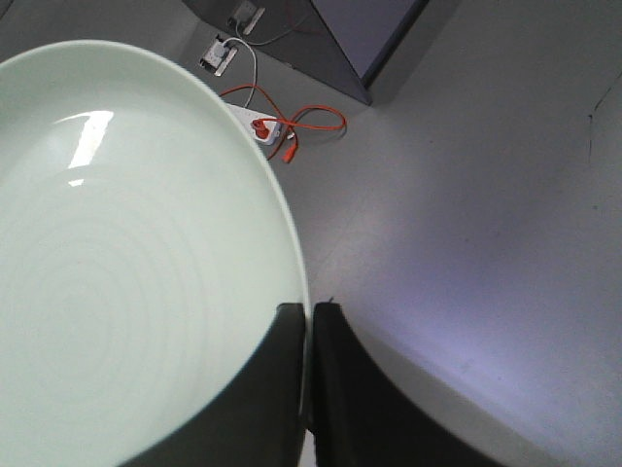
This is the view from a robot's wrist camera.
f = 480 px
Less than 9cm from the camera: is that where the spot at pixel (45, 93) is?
No
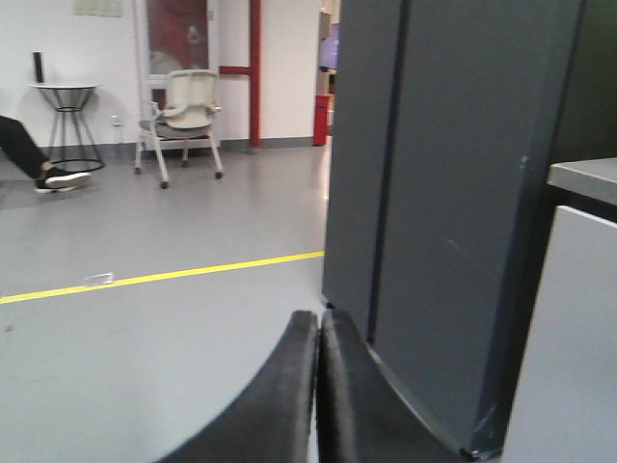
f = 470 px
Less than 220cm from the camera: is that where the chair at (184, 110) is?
No
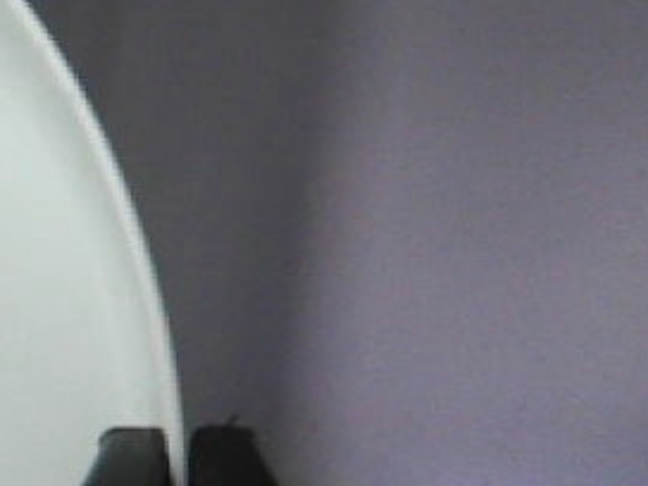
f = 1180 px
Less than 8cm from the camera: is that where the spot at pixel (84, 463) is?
No
